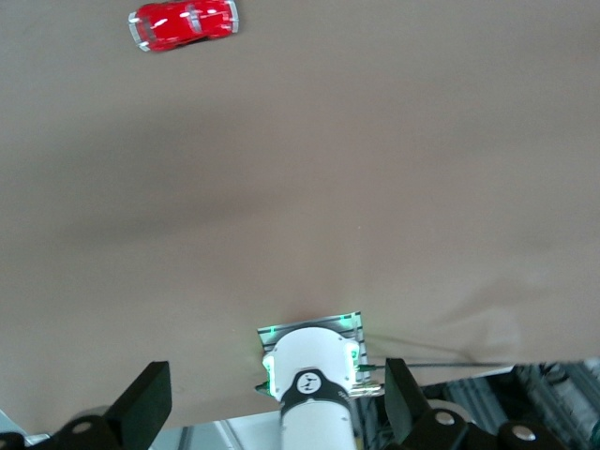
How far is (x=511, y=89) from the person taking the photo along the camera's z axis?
0.47 metres

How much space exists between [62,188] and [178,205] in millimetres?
160

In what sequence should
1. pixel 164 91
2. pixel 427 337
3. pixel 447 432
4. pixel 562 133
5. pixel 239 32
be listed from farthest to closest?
pixel 427 337
pixel 562 133
pixel 164 91
pixel 239 32
pixel 447 432

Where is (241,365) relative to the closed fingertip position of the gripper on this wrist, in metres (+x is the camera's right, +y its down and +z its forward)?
(-0.114, 0.212, 0.567)

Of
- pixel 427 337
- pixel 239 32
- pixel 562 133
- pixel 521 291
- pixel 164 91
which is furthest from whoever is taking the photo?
pixel 427 337

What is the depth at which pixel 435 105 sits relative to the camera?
0.48 meters

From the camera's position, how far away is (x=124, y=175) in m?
0.51

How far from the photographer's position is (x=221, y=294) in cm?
63.0

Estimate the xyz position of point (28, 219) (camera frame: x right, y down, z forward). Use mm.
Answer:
(-404, -14, 530)

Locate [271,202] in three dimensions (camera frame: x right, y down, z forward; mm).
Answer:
(-47, -40, 542)

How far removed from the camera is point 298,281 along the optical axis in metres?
0.63

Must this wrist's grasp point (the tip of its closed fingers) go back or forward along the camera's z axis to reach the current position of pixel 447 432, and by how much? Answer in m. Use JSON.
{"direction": "back", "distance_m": 0.067}

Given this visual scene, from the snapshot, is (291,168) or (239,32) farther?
(291,168)

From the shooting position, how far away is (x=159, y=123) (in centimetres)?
47.1

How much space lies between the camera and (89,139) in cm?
47.5

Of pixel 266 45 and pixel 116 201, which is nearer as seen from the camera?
pixel 266 45

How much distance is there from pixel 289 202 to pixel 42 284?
43.1cm

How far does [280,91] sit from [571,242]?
1.806 ft

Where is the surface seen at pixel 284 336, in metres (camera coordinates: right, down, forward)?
(-0.035, 0.201, 0.683)

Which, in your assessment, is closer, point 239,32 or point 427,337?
point 239,32

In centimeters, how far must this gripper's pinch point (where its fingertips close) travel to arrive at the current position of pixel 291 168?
38.1

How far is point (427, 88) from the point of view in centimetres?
46.9

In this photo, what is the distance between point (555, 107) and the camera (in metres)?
0.49

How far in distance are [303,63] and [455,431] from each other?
0.43 meters

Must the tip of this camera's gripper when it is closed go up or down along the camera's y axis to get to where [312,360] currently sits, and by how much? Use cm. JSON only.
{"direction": "down", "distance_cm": 16.7}

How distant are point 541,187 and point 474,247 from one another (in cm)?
13.5

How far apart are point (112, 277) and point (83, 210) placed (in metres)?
0.13
